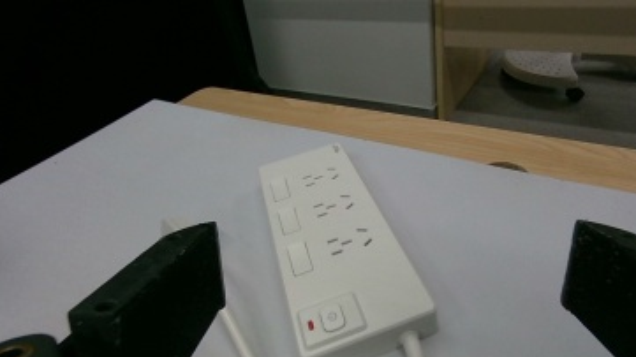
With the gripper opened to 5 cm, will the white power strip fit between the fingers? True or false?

false

